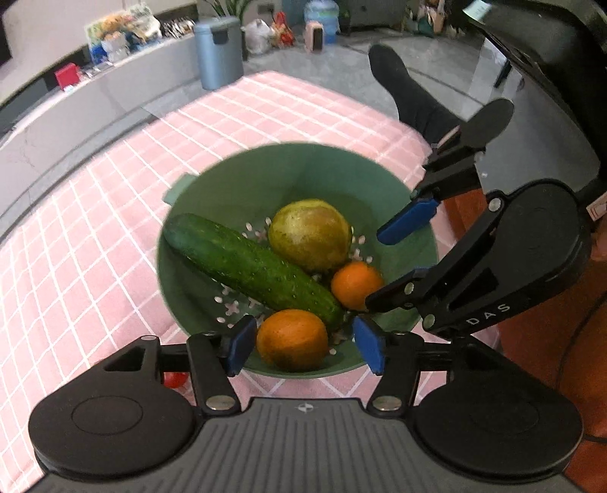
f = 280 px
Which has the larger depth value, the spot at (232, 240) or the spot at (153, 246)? Probably the spot at (153, 246).
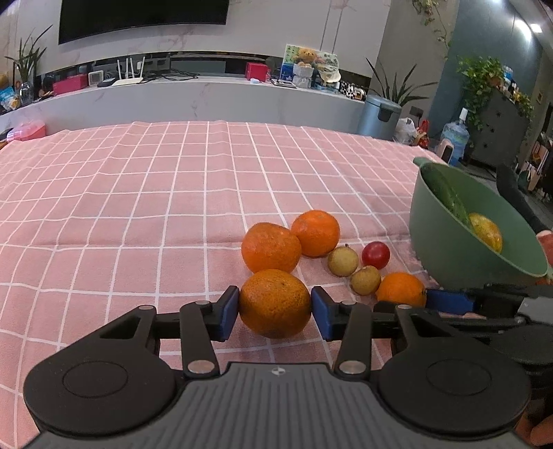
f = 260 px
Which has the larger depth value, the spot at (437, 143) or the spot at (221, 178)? Probably the spot at (437, 143).
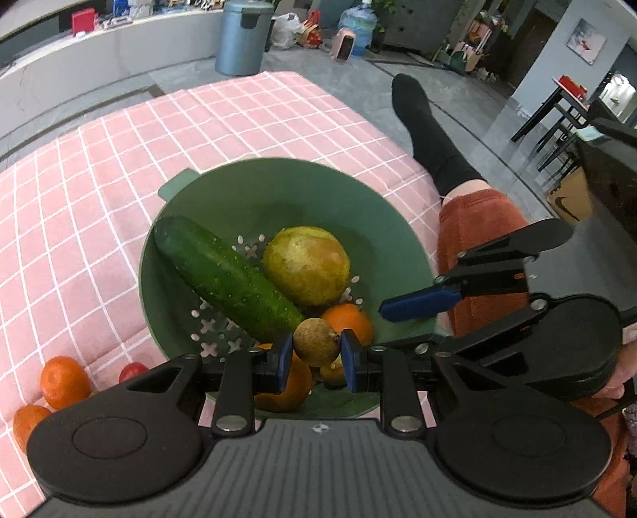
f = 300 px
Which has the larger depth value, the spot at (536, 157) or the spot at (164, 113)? Probably the spot at (536, 157).
